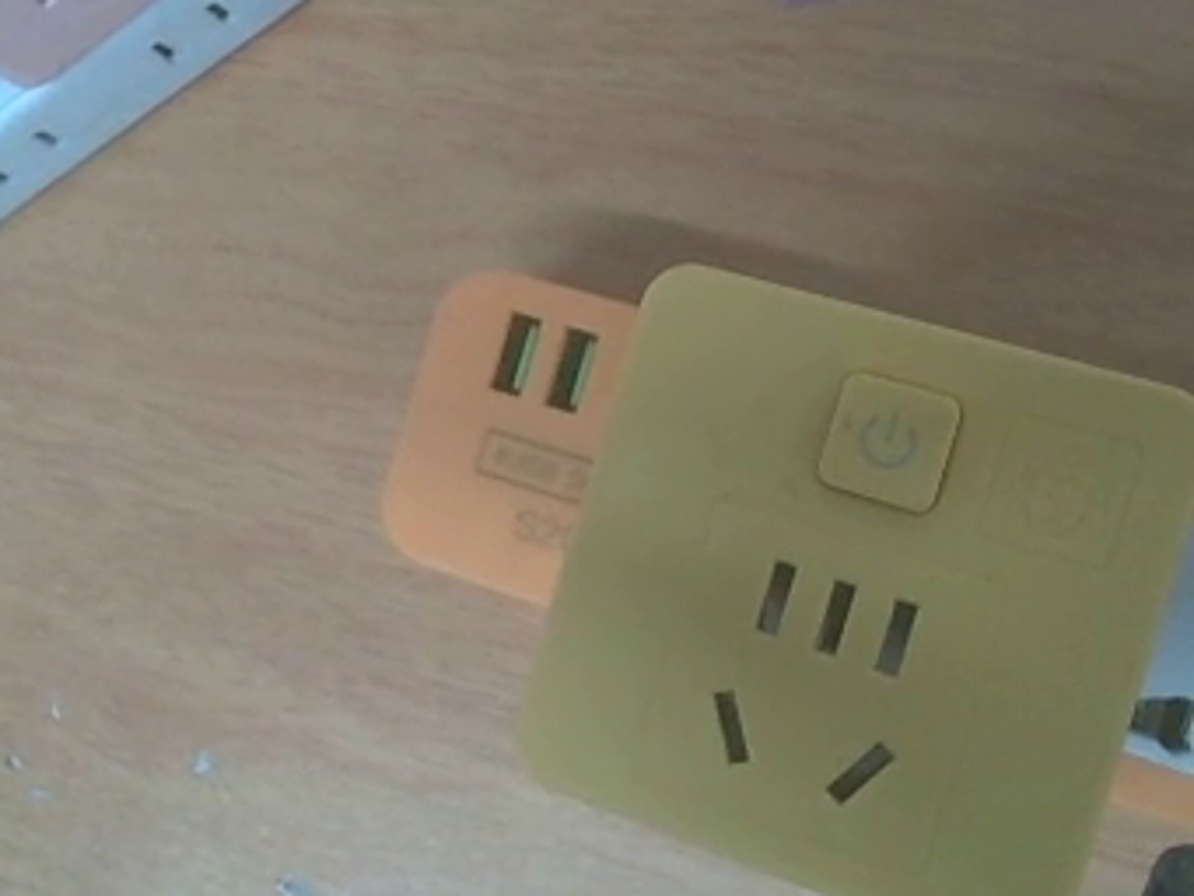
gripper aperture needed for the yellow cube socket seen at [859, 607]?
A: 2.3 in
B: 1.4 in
A

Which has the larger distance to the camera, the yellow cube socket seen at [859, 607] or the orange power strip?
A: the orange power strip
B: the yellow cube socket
A

